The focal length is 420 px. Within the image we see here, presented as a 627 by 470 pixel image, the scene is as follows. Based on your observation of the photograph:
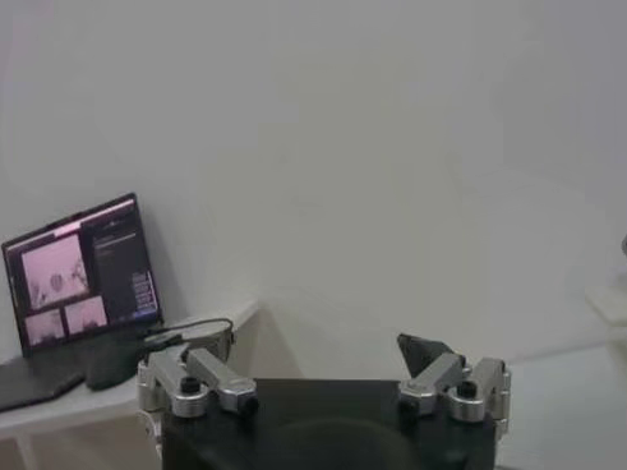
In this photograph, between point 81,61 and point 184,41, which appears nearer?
point 184,41

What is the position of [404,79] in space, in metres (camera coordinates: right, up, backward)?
(0.143, 0.246, -0.677)

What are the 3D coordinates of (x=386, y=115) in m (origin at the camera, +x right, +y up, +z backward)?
(0.117, 0.193, -0.689)

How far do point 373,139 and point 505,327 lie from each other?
1.187ft

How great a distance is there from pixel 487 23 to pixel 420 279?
39.9cm

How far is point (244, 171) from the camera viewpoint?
2.530 feet

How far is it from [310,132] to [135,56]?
1.297 ft

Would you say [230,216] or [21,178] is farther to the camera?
[21,178]

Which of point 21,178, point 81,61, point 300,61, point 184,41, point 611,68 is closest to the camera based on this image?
point 611,68

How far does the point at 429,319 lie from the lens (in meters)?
0.693

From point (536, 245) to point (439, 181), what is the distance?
172 mm

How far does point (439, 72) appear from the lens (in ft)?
2.169

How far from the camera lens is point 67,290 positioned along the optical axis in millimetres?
870

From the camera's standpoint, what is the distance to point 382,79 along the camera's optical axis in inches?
27.04

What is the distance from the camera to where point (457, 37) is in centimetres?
65.0

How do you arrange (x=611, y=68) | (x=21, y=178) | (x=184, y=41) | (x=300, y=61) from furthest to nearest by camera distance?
1. (x=21, y=178)
2. (x=184, y=41)
3. (x=300, y=61)
4. (x=611, y=68)

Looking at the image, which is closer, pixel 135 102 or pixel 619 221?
pixel 619 221

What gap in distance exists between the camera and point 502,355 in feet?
2.170

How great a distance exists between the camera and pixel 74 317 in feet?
2.822

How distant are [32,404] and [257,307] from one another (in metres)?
0.365

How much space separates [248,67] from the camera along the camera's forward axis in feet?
2.463

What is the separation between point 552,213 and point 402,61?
0.325 metres

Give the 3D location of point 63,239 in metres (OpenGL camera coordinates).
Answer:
(-0.536, -0.009, -0.879)
